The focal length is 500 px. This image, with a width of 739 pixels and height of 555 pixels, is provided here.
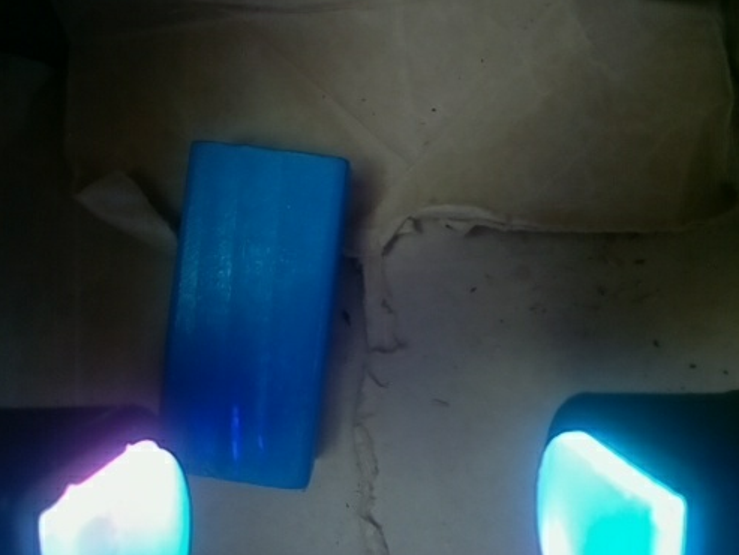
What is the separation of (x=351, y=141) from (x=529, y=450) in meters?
0.080

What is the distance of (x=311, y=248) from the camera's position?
0.095 metres

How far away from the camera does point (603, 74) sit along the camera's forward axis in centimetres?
11.3

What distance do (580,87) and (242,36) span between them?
7.9 centimetres

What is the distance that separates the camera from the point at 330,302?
0.313ft

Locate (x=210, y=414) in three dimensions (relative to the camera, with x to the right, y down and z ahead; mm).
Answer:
(-30, 26, 93)

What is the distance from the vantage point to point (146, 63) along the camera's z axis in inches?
4.16

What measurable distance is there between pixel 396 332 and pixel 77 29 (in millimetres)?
99

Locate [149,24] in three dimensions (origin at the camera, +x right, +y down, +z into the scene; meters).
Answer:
(-0.049, -0.057, 0.105)

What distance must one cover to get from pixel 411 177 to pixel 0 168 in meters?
0.091

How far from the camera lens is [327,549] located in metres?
0.108

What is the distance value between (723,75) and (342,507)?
13.2cm

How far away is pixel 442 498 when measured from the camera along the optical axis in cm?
11.0

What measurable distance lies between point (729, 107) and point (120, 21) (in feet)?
0.461

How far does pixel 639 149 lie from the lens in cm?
11.1

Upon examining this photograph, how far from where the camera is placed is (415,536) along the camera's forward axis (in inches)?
4.28

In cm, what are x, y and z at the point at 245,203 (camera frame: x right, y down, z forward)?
(-2.4, -1.4, 9.4)

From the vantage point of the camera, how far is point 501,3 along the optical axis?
114 millimetres
